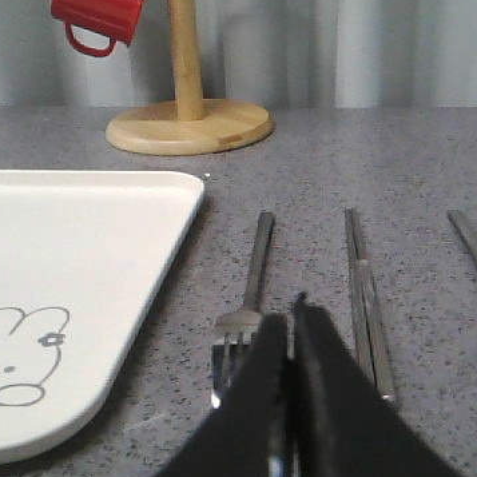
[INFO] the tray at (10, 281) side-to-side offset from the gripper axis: 0.15m to the left
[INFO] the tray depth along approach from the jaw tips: 0.21m
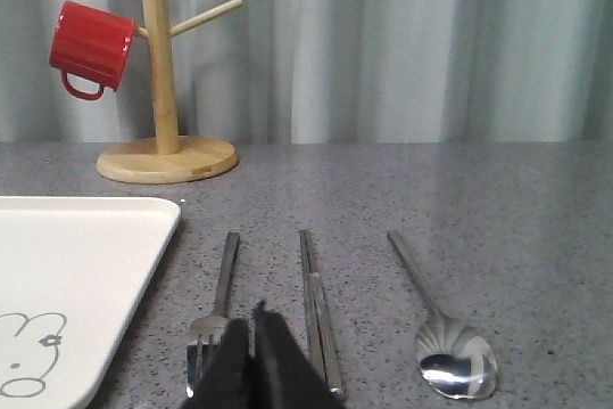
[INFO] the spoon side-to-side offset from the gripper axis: 0.10m to the right
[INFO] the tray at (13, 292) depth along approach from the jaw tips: 0.21m
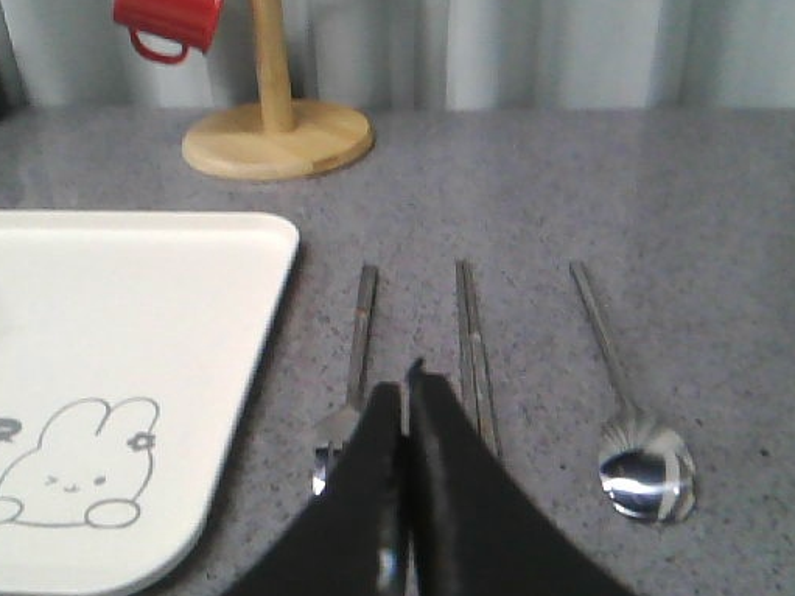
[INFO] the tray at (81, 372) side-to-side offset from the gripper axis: 0.15m to the left
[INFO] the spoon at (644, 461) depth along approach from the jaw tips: 0.16m
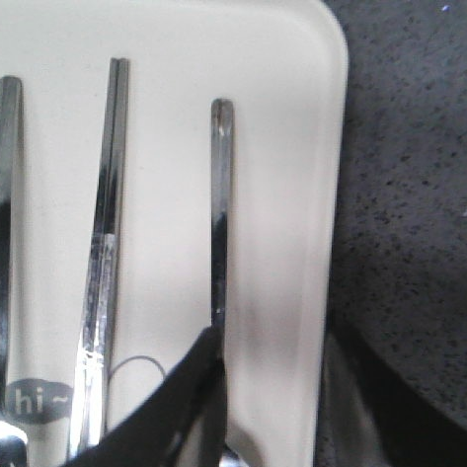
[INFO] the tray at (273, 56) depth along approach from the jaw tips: 0.13m
